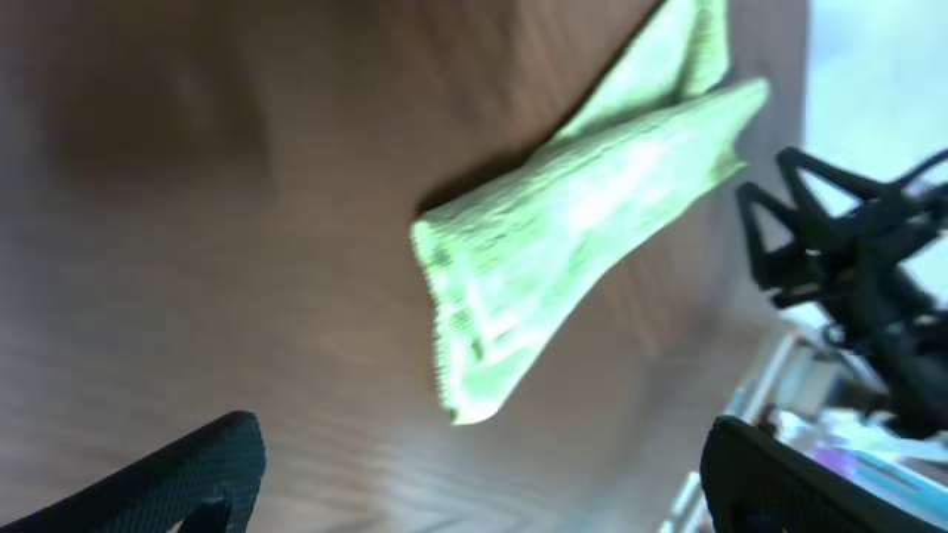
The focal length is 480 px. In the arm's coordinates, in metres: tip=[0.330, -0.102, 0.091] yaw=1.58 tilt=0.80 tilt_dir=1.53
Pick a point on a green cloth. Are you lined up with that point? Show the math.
Green cloth: at (519, 245)
Going straight down, the gripper lands at: (249, 262)
Gap right in the image ≈ 0.099 m
Gap up in the image ≈ -0.015 m (measured in the arm's xy plane; from this camera angle, the point appears above the landing spot)
Image right, in the arm's axes = (cos(yaw), sin(yaw)) = (cos(1.58), sin(1.58)) = (-0.009, 1.000)
Image up, in the arm's axes = (-sin(yaw), cos(yaw)) = (-1.000, -0.009)
Move = gap right × image right + gap up × image up = 0.099 × (-0.009, 1.000) + (-0.015) × (-1.000, -0.009) = (0.014, 0.099) m
Target = tip + move = (0.330, -0.102) + (0.014, 0.099) = (0.344, -0.003) m
Length of the move = √(0.014² + 0.099²) = 0.100 m
Lined up (within 0.02 m)? 0.100 ≥ 0.02, so no
